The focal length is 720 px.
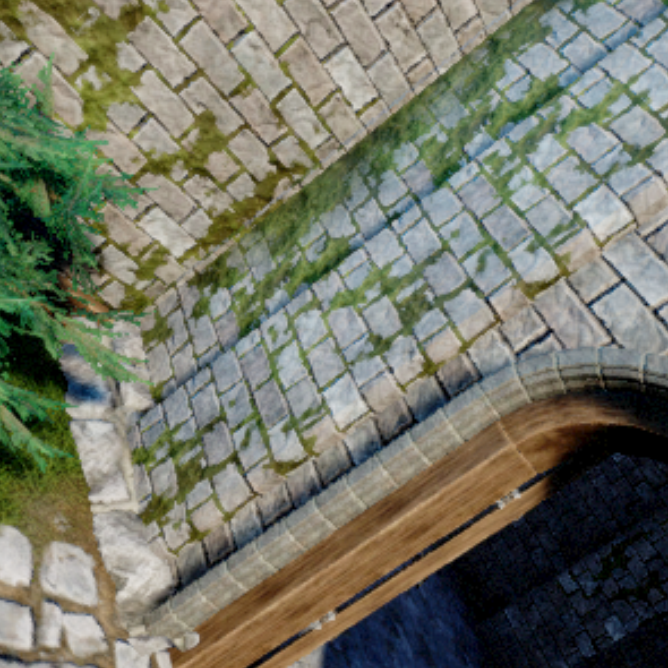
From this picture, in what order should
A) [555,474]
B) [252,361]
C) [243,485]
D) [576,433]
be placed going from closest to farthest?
[576,433] → [555,474] → [243,485] → [252,361]

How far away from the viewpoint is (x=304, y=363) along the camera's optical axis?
153 inches

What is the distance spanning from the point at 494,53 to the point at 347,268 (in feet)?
5.70

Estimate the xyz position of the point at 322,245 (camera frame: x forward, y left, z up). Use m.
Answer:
(4.68, 0.04, 0.50)

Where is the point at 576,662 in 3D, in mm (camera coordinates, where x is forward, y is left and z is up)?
(7175, -2654, -3589)

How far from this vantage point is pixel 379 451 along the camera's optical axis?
327 centimetres

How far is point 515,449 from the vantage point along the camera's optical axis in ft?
10.4

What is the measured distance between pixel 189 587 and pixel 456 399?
62.8 inches

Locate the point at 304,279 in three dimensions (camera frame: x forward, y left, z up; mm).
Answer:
(4606, 149, 288)

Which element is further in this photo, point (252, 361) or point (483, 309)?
point (252, 361)

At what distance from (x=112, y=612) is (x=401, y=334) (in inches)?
77.2

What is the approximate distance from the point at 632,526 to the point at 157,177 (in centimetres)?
633

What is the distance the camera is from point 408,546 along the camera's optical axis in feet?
11.2

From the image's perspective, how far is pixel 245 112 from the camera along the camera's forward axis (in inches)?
187

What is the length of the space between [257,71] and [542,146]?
179cm

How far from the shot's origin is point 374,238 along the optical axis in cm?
410

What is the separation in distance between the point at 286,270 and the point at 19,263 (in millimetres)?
1592

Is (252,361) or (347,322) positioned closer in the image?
(347,322)

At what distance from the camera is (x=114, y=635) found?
3.39m

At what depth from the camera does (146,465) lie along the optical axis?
4179 millimetres

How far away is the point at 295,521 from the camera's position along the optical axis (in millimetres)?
3318

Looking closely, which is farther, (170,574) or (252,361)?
(252,361)

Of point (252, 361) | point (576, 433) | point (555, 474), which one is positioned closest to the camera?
point (576, 433)
